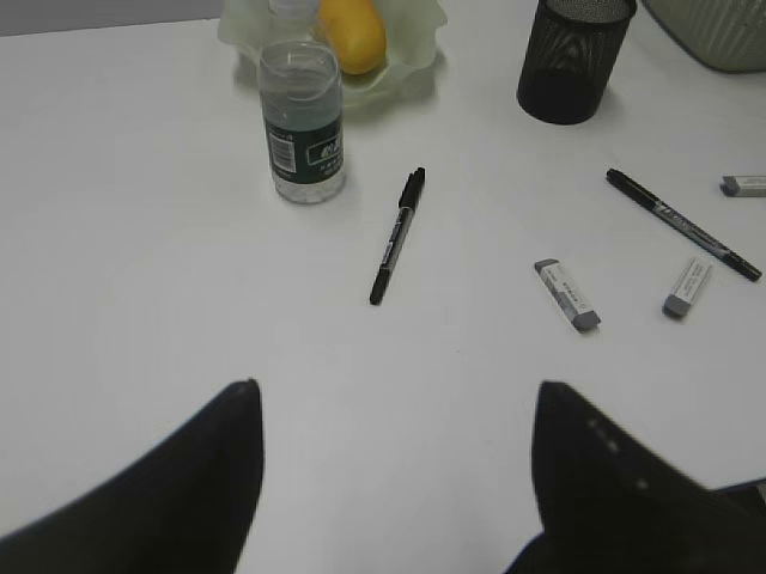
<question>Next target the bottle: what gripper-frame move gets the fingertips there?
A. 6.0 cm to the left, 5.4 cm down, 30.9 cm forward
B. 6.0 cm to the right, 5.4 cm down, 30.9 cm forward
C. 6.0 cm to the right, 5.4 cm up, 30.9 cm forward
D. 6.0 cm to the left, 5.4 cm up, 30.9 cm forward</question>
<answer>D.</answer>
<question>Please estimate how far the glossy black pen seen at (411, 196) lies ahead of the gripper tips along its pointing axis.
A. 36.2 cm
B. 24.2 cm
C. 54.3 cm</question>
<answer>A.</answer>
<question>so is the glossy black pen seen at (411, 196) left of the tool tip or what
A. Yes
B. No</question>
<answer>B.</answer>
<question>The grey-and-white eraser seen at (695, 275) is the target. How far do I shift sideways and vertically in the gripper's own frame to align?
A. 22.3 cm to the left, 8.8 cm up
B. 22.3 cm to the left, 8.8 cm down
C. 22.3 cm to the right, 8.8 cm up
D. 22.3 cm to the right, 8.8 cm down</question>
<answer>D.</answer>
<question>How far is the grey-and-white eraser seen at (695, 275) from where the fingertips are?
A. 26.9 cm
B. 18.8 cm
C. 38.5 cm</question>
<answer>C.</answer>
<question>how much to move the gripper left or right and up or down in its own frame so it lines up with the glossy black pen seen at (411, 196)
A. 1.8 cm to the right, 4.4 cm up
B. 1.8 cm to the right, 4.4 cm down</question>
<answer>B.</answer>
